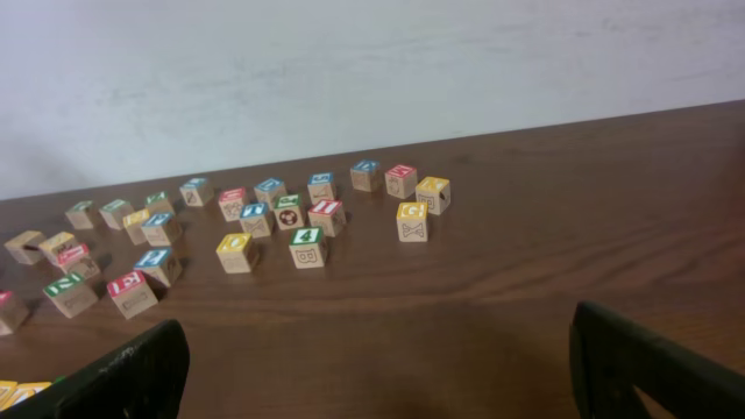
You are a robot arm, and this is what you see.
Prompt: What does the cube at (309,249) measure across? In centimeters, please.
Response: ~3.6 cm.

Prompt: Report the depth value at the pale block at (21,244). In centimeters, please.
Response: ~46.3 cm.

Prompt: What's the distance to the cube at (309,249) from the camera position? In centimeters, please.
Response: ~37.7 cm.

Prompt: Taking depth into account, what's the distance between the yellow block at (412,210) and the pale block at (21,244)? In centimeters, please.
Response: ~48.2 cm.

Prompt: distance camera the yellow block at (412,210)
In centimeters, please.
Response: ~39.5 cm.

